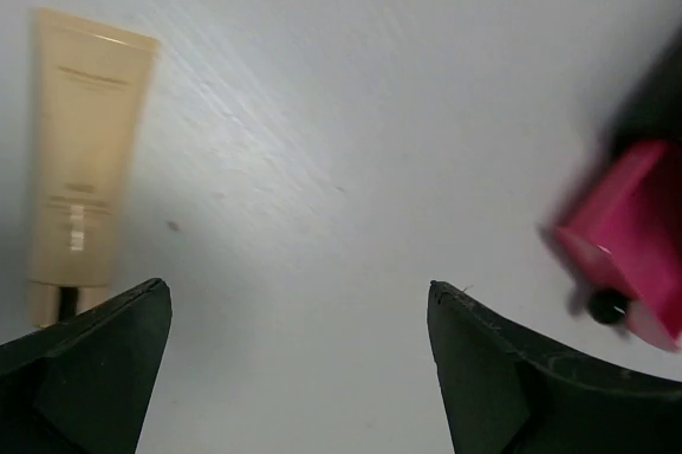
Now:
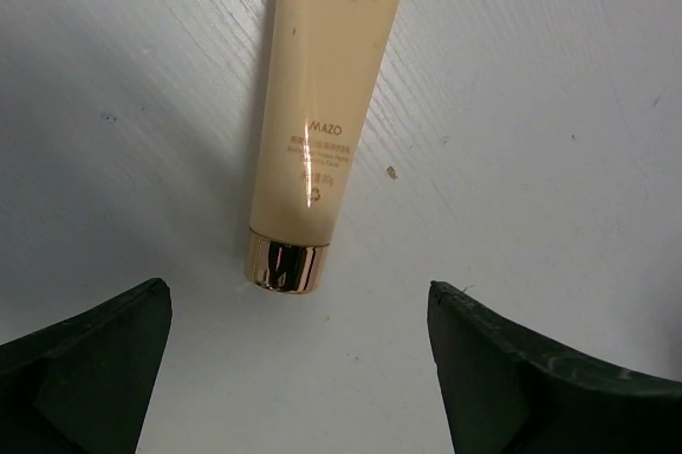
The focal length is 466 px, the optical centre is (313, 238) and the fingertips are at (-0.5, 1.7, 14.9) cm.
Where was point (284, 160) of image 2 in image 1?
[44, 215]
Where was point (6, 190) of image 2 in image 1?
out of view
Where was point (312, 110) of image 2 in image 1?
[65, 174]
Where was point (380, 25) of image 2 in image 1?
[127, 108]
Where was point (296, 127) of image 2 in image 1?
[52, 188]
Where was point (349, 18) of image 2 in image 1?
[95, 104]
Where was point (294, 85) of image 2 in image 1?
[47, 156]
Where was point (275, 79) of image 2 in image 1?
[32, 154]
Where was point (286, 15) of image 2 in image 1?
[41, 106]
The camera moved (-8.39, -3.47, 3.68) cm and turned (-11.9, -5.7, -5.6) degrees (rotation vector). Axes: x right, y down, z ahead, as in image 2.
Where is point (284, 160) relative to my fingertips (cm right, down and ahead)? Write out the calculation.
Same point in image 1: (44, 215)
Lens distortion: small
With the camera's turn undone = (44, 215) rotated by (11.9, 5.7, 5.6) degrees = (102, 95)
Shift in x = 102 - 284 = -182 px
Pixels from centre = 102 - 313 = -211 px
Depth = (focal length · move right - pixels from centre · move ahead) / shift = (466 · (-8.39) - (-211) · 3.68) / (-182) = (-3909.74 - (-776.48)) / (-182) = -3133.26 / (-182) = 17.2 cm
Right of the camera = (x - centre x) · depth / focal length = (284 - 313) · 17.2 / 466 = -1.1 cm
Down from the camera = (y - centre y) · depth / focal length = (160 - 238) · 17.2 / 466 = -2.9 cm
From the fingertips = (right, down, depth) - fingertips = (-1.1, -2.9, 17.2) - (-0.5, 1.7, 14.9) = (-0.6, -4.6, 2.3) cm
Would the fingertips close on that exact spot? no
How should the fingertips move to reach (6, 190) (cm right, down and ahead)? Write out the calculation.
Same point in image 1: out of view, so can't triangulate
Estimated depth ≈ 17.1 cm
Right of the camera = (x - centre x) · depth / focal length = (6 - 313) · 17.1 / 466 = -11.3 cm
Down from the camera = (y - centre y) · depth / focal length = (190 - 238) · 17.1 / 466 = -1.8 cm
From the fingertips = (right, down, depth) - fingertips = (-11.3, -1.8, 17.1) - (-0.5, 1.7, 14.9) = (-10.8, -3.5, 2.2) cm
Would the fingertips close on that exact spot? no
